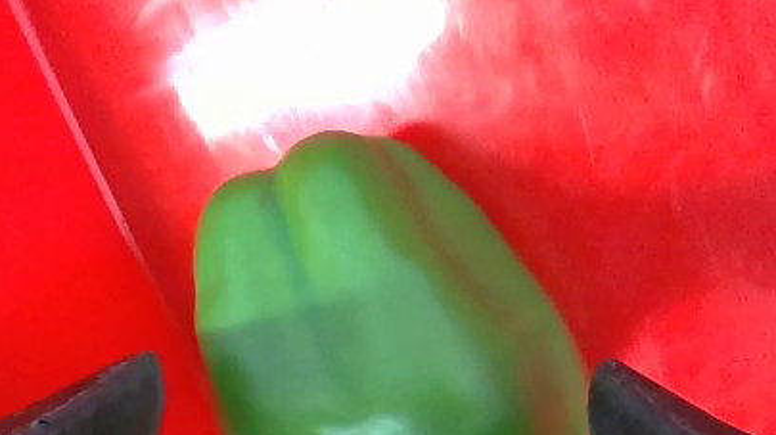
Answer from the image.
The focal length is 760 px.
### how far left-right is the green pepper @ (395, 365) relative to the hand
Right 5 mm

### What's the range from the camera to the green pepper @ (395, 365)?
145 mm

